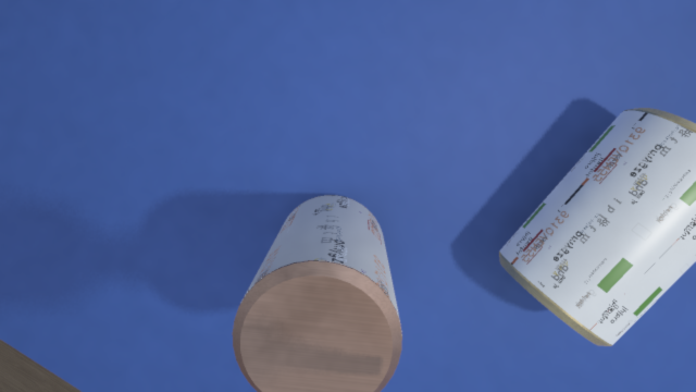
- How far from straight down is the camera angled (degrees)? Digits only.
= 13
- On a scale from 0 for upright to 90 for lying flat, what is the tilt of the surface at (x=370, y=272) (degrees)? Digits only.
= 1
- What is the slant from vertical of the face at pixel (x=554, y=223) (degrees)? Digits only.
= 20
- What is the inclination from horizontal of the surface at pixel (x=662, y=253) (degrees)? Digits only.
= 4
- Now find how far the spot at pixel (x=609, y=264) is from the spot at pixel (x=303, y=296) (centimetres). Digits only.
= 14.9
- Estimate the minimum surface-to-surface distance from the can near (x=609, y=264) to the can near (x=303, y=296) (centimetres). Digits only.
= 6.4
